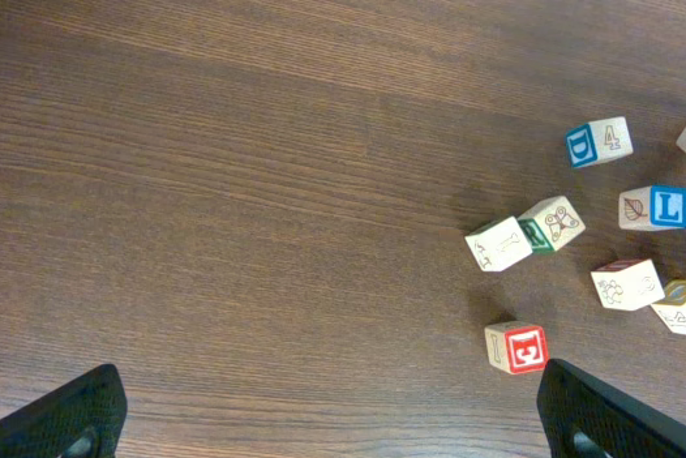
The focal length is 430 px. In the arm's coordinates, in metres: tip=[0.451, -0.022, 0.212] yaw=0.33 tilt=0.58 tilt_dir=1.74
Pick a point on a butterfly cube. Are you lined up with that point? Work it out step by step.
Butterfly cube: at (599, 142)
Where the gripper would land: (302, 314)
Error right in the picture: about 0.219 m
Error up in the picture: about 0.131 m
Picture right, in the arm's axes = (cos(yaw), sin(yaw)) = (cos(0.33), sin(0.33)) = (0.946, 0.324)
Picture up, in the arm's axes = (-sin(yaw), cos(yaw)) = (-0.324, 0.946)
Move = error right * picture right + error up * picture up = 0.219 * (0.946, 0.324) + 0.131 * (-0.324, 0.946) = (0.165, 0.195) m
New position = tip + move = (0.451, -0.022) + (0.165, 0.195) = (0.616, 0.173) m
Length of the move = sqrt(0.165^2 + 0.195^2) = 0.255 m
Lined up (within 0.02 m)? 0.255 >= 0.02, so no
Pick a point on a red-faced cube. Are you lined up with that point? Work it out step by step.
Red-faced cube: at (518, 350)
Where the gripper would land: (302, 314)
Error right in the picture: about 0.152 m
Error up in the picture: about -0.022 m
Picture right, in the arm's axes = (cos(yaw), sin(yaw)) = (cos(0.33), sin(0.33)) = (0.946, 0.324)
Picture up, in the arm's axes = (-sin(yaw), cos(yaw)) = (-0.324, 0.946)
Move = error right * picture right + error up * picture up = 0.152 * (0.946, 0.324) + (-0.022) * (-0.324, 0.946) = (0.151, 0.028) m
New position = tip + move = (0.451, -0.022) + (0.151, 0.028) = (0.602, 0.006) m
Length of the move = sqrt(0.151^2 + 0.028^2) = 0.154 m
Lined up (within 0.02 m)? 0.154 >= 0.02, so no
